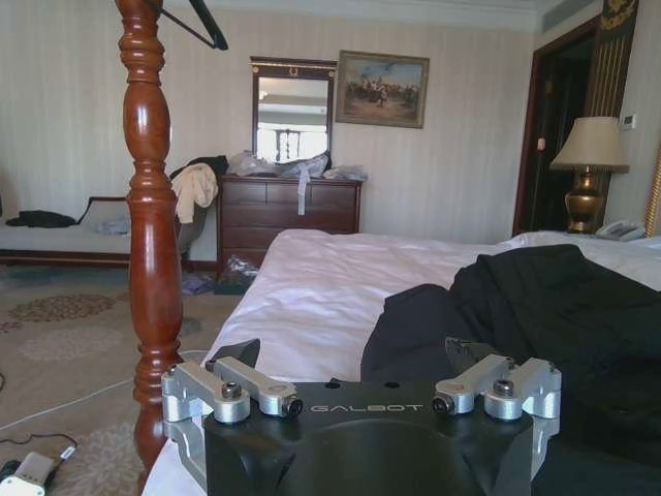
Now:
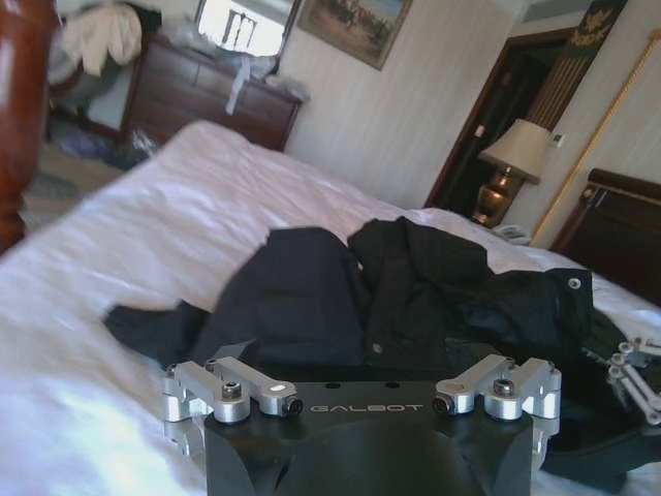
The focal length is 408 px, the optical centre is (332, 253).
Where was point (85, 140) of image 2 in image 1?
[194, 279]
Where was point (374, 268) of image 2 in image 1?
[480, 306]
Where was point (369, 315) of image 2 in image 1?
hidden
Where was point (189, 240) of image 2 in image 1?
[315, 331]
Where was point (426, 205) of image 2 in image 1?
[514, 233]
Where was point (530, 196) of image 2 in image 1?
[624, 187]
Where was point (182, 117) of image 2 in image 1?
[266, 232]
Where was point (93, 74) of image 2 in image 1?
[188, 224]
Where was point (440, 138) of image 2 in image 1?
[503, 166]
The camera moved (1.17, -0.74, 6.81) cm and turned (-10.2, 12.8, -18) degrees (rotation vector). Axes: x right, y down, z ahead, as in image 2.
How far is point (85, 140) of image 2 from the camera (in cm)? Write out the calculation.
Match in image 1: (194, 279)
Lens distortion: small
With the camera's turn undone = (194, 279) rotated by (10.2, -12.8, 18) degrees = (91, 141)
Shift in x = 91 - 85 = 6 px, too small to triangulate
Depth: about 267.9 cm
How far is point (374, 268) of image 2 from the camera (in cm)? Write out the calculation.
Match in image 1: (480, 306)
Lens distortion: small
With the camera's turn undone = (480, 306) rotated by (10.2, -12.8, 18) degrees = (372, 260)
Shift in y = 260 - 268 = -8 px, too small to triangulate
Depth: about 48.5 cm
